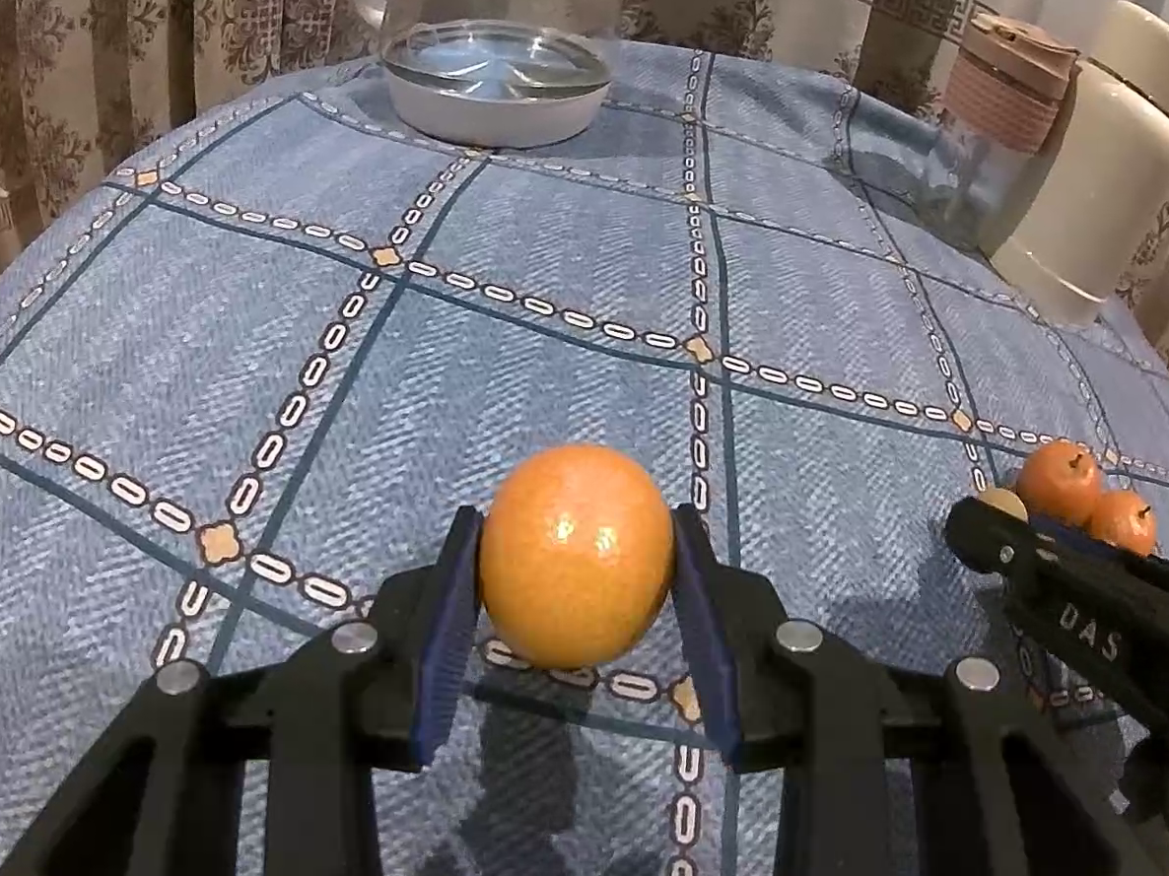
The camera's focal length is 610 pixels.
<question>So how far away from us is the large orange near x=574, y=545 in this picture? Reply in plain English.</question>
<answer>The large orange near x=574, y=545 has a depth from the camera of 9.9 cm.</answer>
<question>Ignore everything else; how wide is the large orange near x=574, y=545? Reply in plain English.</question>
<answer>A gripper closing on the large orange near x=574, y=545 needs an opening of about 3.4 cm.</answer>
